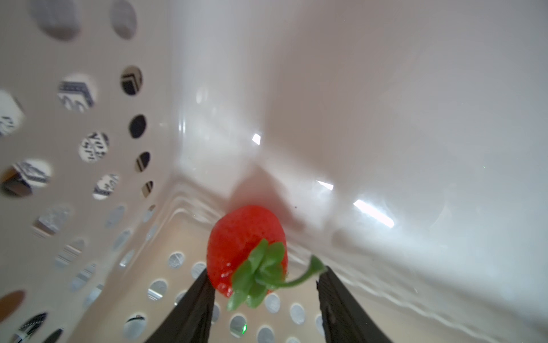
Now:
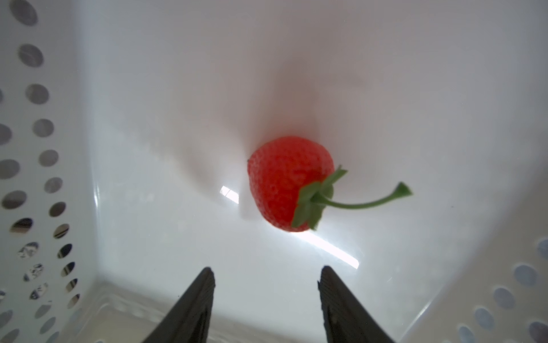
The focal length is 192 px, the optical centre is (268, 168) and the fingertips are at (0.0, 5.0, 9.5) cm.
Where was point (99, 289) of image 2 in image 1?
[174, 186]
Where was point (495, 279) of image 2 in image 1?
out of view
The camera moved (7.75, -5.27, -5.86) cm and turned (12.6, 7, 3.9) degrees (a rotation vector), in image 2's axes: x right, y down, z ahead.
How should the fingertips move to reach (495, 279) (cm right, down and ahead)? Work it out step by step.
Same point in image 1: out of view, so can't triangulate
Depth ~ 10.4 cm
Right of the camera ~ 12.4 cm
Down from the camera ~ 5.6 cm
Offset = (right, down, depth) - fingertips = (12.4, 5.6, 10.4) - (0.0, 5.0, 9.5) = (12.4, 0.6, 0.9) cm
Would the fingertips close on that exact spot? no
